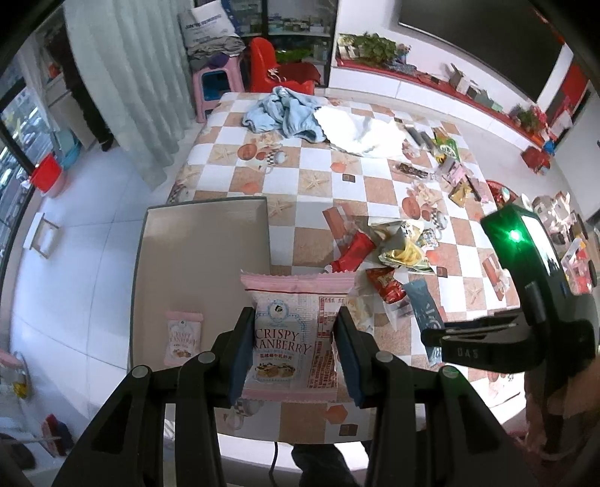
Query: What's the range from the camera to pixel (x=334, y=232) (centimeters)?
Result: 35.1cm
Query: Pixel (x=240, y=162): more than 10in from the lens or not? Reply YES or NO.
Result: YES
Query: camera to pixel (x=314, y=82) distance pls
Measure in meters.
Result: 1.030m
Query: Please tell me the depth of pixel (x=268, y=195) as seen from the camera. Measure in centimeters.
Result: 37.5cm
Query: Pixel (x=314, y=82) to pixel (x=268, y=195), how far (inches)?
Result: 43.4in
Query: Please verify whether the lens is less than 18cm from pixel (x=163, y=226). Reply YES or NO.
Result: NO
